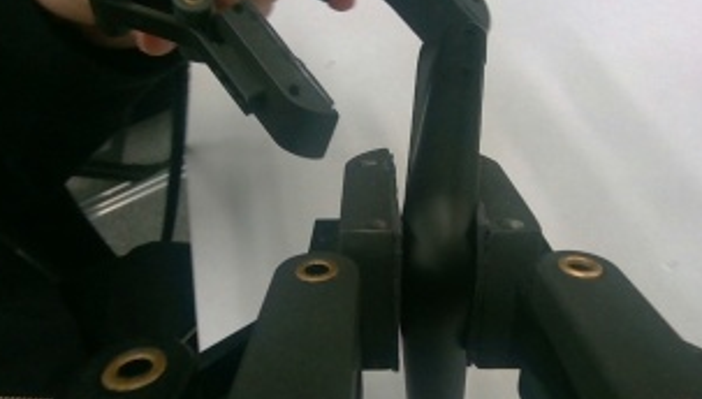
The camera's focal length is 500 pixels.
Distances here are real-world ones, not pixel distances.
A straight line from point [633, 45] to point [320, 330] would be thirty-three centimetres long.
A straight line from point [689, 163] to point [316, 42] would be twenty-nine centimetres long.
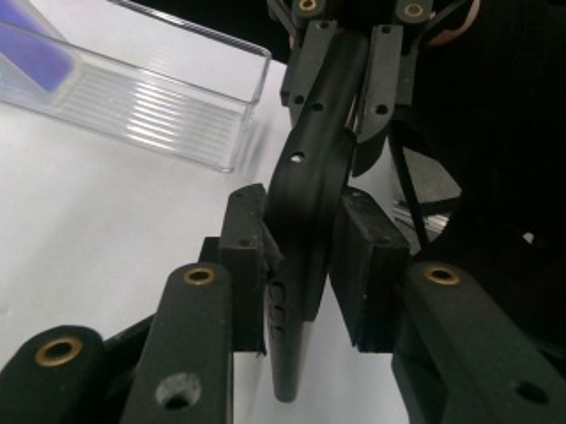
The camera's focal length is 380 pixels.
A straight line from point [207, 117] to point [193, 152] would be five centimetres long.
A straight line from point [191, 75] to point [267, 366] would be thirty-one centimetres long.
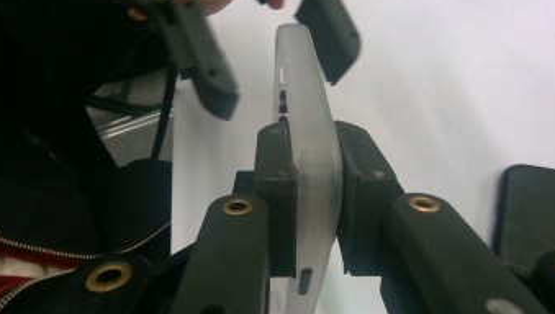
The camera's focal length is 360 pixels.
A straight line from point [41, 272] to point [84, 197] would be ten centimetres long.
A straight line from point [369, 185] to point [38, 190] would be thirty-two centimetres long.
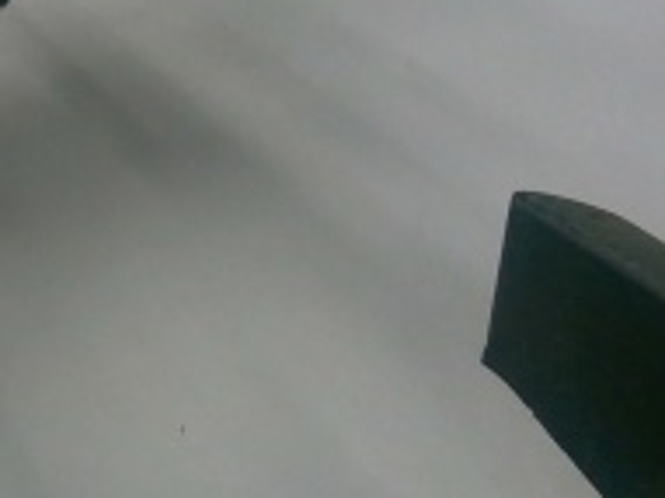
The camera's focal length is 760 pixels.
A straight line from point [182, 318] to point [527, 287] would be fourteen centimetres long.
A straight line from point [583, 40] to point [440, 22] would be four centimetres long.
